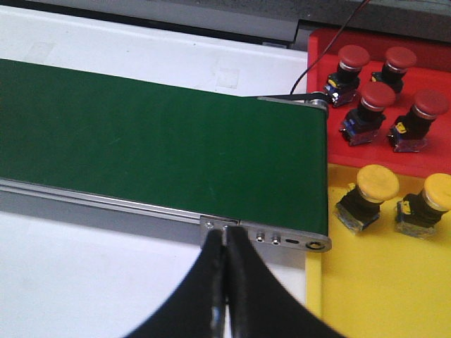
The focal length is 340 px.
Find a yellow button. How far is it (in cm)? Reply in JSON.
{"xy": [378, 183], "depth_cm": 31.5}
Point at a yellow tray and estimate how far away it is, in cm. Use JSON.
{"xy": [381, 284], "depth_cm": 33.4}
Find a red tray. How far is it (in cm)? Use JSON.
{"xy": [431, 73], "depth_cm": 52.5}
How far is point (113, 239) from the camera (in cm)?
35.3
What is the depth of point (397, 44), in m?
0.505
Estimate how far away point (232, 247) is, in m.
0.097
